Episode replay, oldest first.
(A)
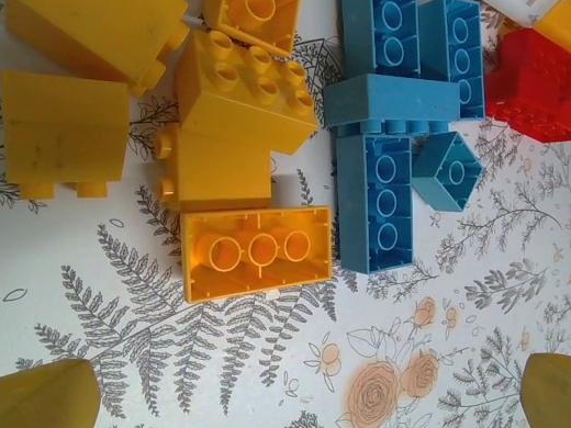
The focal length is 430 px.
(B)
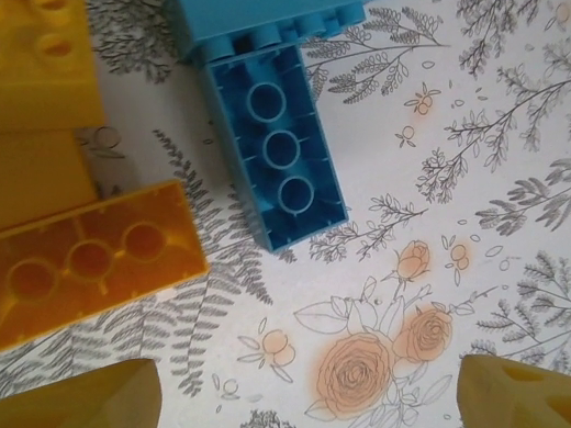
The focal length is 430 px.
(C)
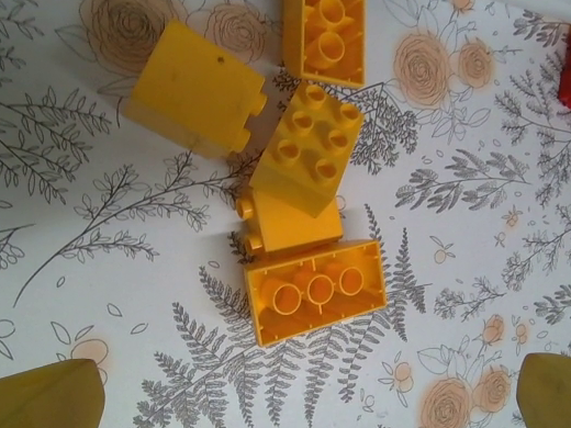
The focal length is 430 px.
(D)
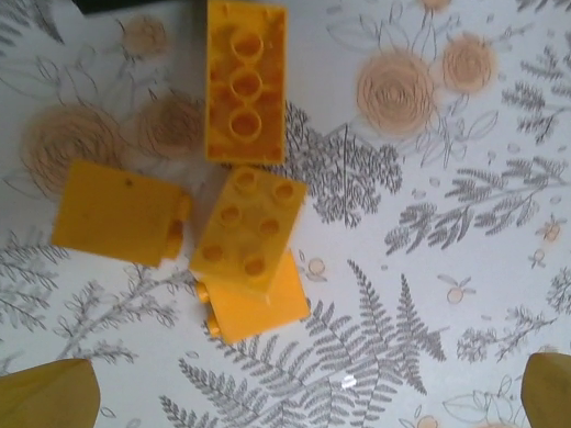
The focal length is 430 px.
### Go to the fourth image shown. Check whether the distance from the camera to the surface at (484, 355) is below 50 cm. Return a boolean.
true

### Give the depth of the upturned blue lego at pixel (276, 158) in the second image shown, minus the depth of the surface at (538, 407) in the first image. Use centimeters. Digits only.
6.2

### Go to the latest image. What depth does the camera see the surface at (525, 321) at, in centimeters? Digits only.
21.8

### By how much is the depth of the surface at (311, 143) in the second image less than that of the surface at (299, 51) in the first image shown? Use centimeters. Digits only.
4.8

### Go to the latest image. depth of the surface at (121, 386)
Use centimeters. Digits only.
18.6

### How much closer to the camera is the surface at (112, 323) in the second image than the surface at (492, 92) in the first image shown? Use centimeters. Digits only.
10.5

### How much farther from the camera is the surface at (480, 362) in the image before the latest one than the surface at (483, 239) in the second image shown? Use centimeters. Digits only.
4.6

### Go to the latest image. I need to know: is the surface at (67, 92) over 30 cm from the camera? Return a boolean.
false

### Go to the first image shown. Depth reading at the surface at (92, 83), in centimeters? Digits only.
12.3

